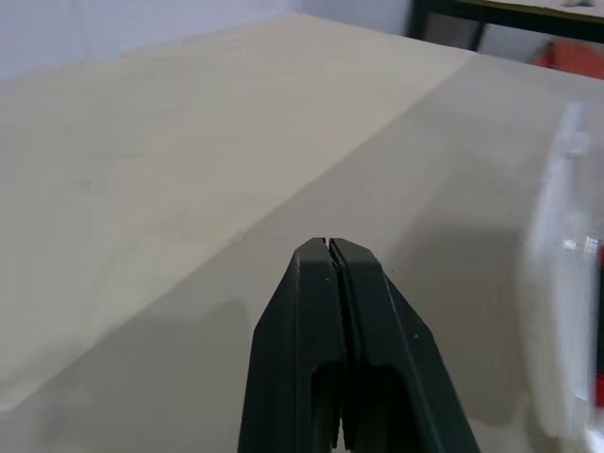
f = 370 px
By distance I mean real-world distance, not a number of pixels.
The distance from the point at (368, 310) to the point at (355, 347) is 7 millimetres.
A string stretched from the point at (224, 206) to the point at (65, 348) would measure 126 millimetres.
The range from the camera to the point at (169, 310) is 187 millimetres.
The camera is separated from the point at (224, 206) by 256 millimetres.
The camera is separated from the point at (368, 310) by 65 millimetres.
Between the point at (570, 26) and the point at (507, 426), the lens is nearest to the point at (507, 426).
